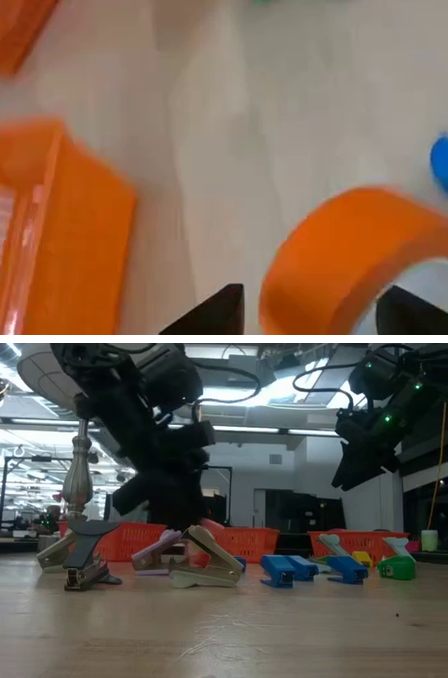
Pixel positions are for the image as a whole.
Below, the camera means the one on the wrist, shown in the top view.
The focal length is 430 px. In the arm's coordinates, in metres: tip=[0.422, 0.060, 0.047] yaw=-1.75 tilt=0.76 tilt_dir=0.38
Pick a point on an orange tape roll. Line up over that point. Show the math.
Orange tape roll: at (363, 290)
Spot straight below the gripper: (308, 303)
Gap right in the image ≈ 0.015 m
Gap up in the image ≈ 0.002 m
Image right, in the arm's axes = (cos(yaw), sin(yaw)) = (cos(-1.75), sin(-1.75)) = (-0.178, -0.984)
Image up, in the arm's axes = (-sin(yaw), cos(yaw)) = (0.984, -0.178)
Move = gap right · image right + gap up · image up = 0.015 · (-0.178, -0.984) + 0.002 · (0.984, -0.178) = (-0.001, -0.015) m
New position = tip + move = (0.422, 0.060) + (-0.001, -0.015) = (0.421, 0.045) m
Length of the move = √((-0.001)² + (-0.015)²) = 0.015 m
Lined up already (within 0.02 m)? 0.015 < 0.02, so yes
